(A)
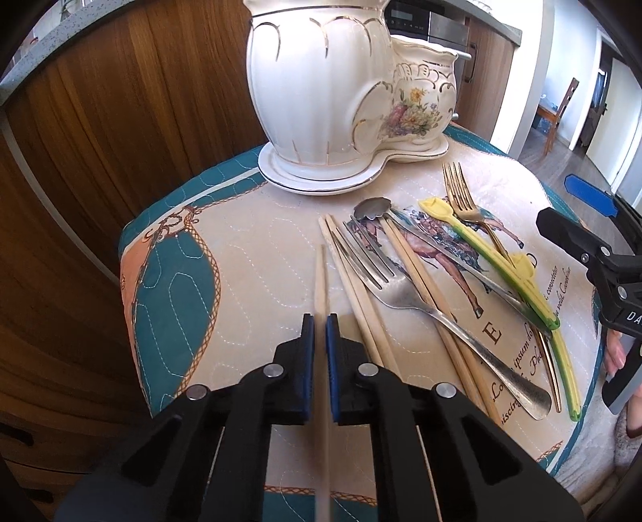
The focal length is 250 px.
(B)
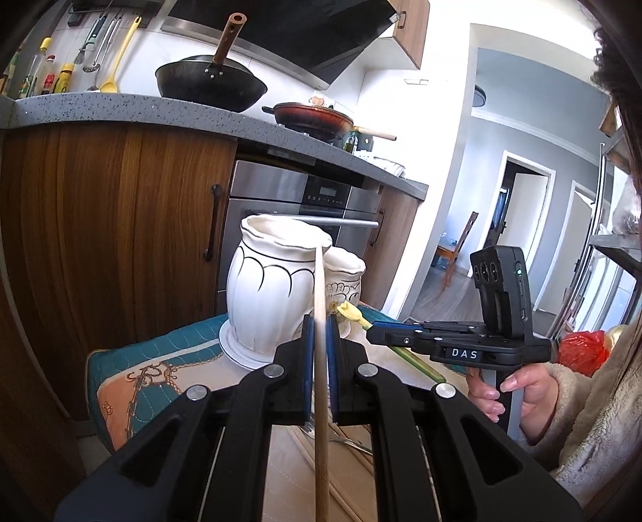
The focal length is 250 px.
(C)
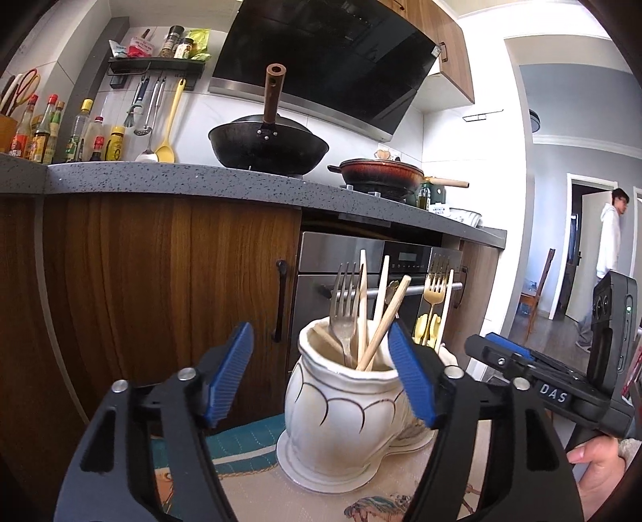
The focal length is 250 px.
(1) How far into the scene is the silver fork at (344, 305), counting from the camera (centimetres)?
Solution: 19.2 centimetres.
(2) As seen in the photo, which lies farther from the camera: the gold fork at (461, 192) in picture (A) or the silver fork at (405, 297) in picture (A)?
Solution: The gold fork is more distant.
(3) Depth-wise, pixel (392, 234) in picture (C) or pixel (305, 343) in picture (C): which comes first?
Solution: Pixel (305, 343) in picture (C) is in front.
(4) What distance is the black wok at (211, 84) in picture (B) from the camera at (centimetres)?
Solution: That's 45.7 centimetres.
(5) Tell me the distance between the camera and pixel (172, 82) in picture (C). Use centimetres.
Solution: Close to 60.6 centimetres.
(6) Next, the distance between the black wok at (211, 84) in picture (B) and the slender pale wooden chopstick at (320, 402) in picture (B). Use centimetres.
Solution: Straight line: 67.8 centimetres.
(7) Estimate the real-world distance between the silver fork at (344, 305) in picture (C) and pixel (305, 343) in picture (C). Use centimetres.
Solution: Straight line: 5.3 centimetres.
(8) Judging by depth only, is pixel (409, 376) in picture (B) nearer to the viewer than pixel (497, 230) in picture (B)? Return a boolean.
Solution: True
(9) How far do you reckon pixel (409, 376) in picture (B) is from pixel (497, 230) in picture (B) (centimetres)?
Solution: Around 440.1 centimetres, point to point.
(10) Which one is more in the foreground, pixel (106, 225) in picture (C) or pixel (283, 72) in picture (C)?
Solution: Going with pixel (106, 225) in picture (C).
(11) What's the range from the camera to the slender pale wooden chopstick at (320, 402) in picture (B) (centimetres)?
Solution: Around 10.0 centimetres.
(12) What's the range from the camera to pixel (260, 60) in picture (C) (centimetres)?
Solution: Its depth is about 66.6 centimetres.
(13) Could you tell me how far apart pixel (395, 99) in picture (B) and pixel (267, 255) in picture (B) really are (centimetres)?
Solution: Somewhere around 145.1 centimetres.
